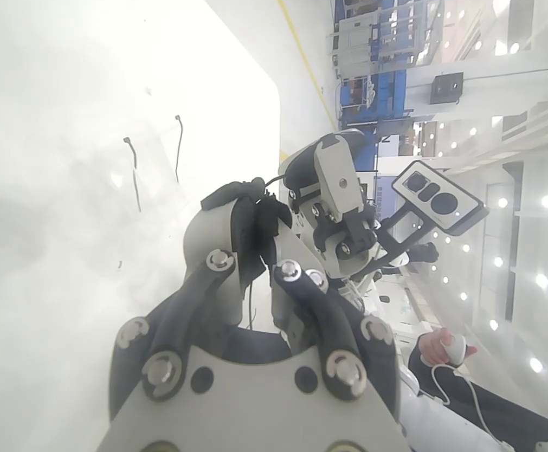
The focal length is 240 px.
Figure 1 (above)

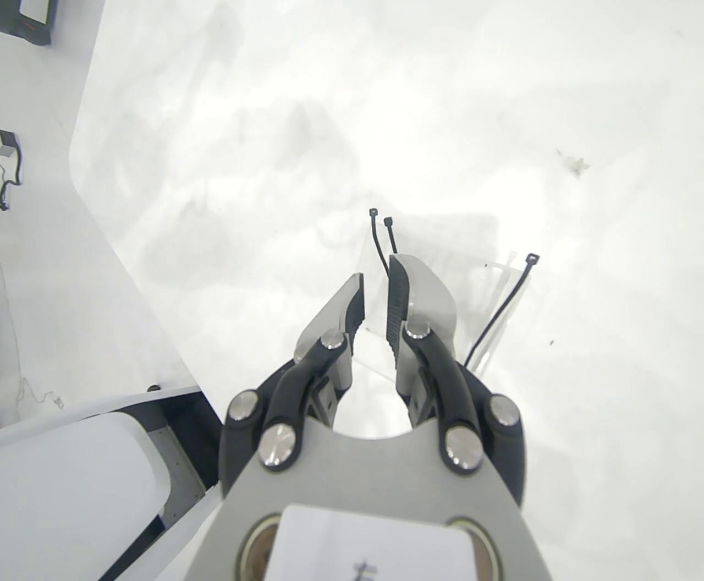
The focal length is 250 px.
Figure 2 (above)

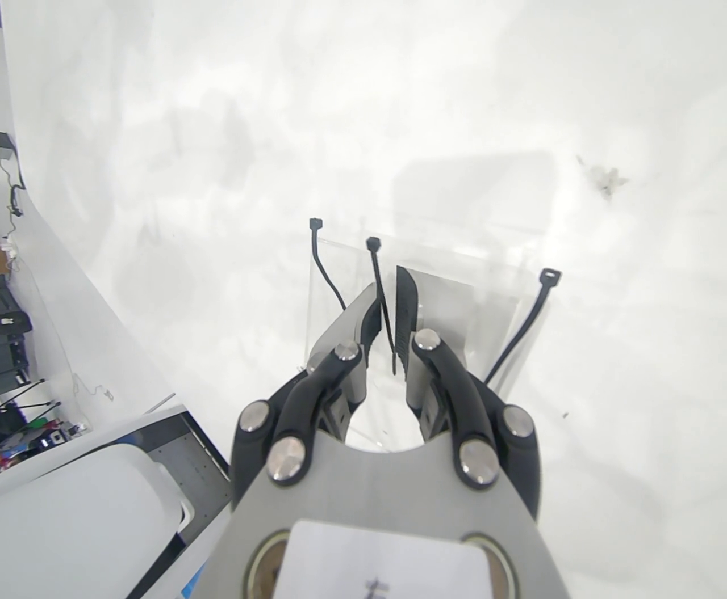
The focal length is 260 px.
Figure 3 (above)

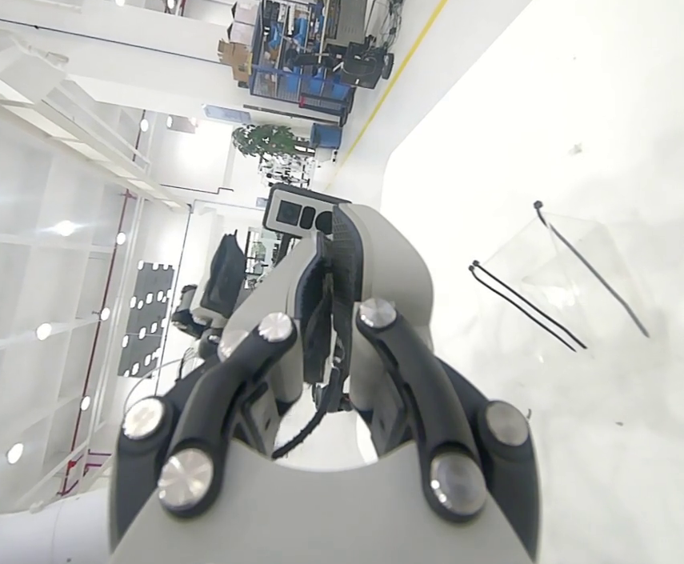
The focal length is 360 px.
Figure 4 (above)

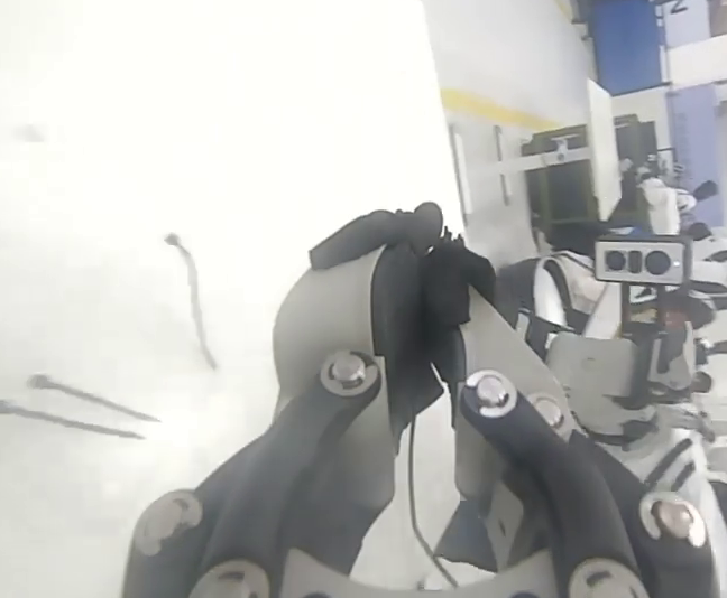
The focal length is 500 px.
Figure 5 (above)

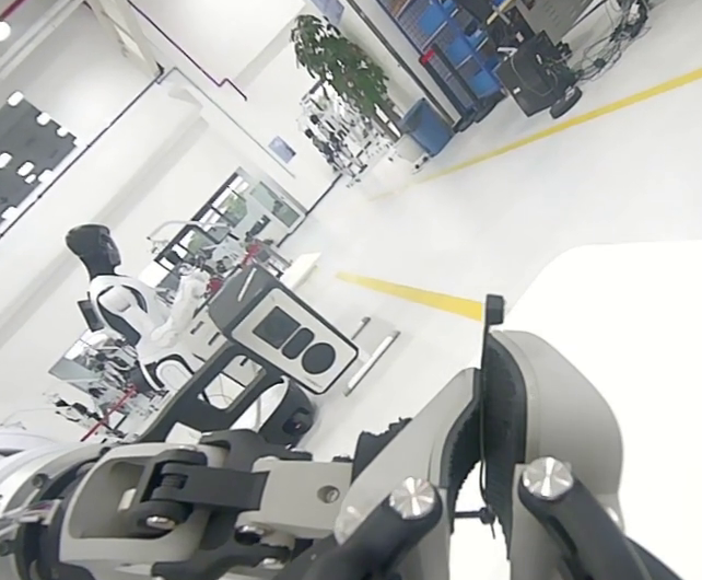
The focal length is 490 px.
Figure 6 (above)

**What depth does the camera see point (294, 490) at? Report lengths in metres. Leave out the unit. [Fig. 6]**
0.15

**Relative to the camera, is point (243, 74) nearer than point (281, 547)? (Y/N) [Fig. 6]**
N

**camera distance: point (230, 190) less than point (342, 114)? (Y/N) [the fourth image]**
N

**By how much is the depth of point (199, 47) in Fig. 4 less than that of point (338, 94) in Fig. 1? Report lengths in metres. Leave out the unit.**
0.87

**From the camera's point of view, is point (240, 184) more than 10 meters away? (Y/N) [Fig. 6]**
N

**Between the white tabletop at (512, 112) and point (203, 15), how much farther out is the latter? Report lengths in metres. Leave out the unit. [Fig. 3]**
0.05

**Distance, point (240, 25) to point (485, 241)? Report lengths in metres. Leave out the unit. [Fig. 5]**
2.40

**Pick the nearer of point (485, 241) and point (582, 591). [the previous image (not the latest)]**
point (582, 591)

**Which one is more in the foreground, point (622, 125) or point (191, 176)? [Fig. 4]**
point (622, 125)

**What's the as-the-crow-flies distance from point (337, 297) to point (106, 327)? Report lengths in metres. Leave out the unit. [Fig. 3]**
3.10

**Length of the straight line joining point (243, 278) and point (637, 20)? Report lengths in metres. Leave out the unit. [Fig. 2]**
0.33

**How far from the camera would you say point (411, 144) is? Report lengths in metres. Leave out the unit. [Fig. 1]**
5.77

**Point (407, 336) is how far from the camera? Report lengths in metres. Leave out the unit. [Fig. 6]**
2.79

